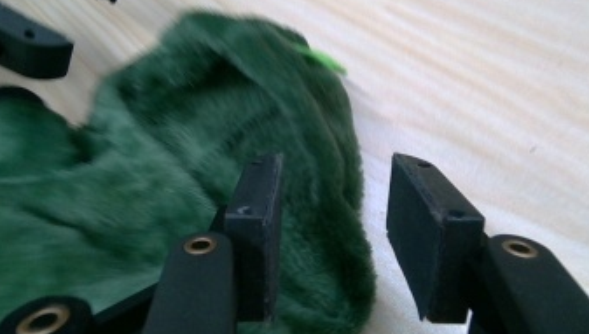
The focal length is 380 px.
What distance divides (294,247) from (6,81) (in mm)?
202

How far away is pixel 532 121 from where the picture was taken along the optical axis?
16.2 centimetres

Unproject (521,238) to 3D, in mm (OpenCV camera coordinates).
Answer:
(42, 13, 69)

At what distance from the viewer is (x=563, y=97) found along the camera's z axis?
0.166 m

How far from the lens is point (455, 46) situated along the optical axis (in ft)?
0.616

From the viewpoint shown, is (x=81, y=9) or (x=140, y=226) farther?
(x=81, y=9)

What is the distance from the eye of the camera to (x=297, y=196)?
0.125 meters

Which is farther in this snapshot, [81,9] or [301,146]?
[81,9]

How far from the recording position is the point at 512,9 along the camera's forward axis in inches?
7.70

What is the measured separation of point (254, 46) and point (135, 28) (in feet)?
0.445

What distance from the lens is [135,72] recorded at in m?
0.152

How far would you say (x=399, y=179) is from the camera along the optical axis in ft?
0.311

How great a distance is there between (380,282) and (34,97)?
14.5cm

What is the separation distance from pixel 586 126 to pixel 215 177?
155mm

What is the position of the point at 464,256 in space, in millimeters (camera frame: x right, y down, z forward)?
(32, 17, 71)

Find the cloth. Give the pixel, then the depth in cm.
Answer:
[154,173], 12.9 cm

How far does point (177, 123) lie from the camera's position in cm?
14.9
